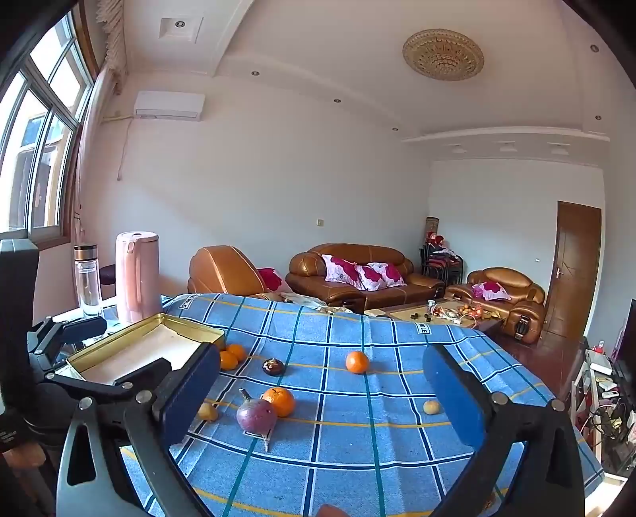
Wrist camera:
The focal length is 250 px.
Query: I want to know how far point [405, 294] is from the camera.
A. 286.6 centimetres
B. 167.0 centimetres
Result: A
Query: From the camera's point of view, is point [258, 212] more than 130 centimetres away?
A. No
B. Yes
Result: B
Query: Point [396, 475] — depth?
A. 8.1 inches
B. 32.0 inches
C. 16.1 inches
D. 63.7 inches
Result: A
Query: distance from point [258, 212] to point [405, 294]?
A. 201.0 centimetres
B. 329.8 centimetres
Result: A
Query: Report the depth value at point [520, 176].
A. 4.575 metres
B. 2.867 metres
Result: B
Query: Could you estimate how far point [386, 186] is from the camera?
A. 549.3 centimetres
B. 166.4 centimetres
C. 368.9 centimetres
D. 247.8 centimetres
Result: C
